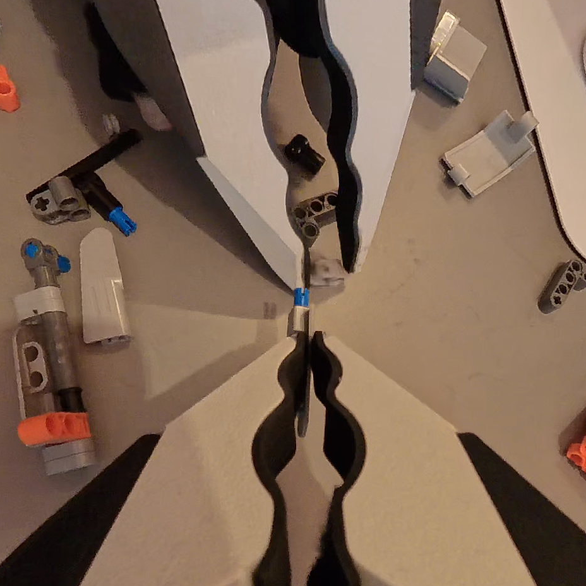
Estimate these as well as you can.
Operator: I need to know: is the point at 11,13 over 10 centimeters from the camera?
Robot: yes
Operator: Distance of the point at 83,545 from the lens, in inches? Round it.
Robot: around 3 inches
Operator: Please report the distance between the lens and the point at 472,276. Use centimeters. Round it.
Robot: around 23 centimeters
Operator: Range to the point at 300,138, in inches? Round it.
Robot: around 9 inches
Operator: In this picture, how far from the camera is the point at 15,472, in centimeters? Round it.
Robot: around 15 centimeters
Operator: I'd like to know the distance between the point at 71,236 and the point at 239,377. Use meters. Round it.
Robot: around 0.10 meters
